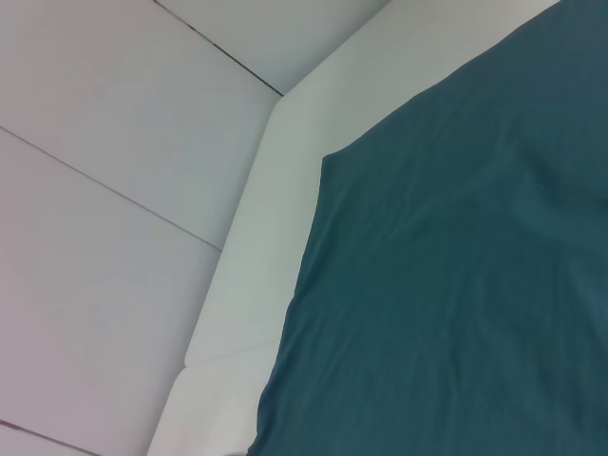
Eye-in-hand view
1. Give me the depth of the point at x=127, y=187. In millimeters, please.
Looks like 972 mm.
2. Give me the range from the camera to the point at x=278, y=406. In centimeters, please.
Its depth is about 60.9 cm.
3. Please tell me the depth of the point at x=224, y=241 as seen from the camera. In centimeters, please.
105.2 cm, roughly.
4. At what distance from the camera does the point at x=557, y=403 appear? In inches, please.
Somewhere near 14.2 in.
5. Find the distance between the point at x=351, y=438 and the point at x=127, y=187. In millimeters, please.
~636 mm
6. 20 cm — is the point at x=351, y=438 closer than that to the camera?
No
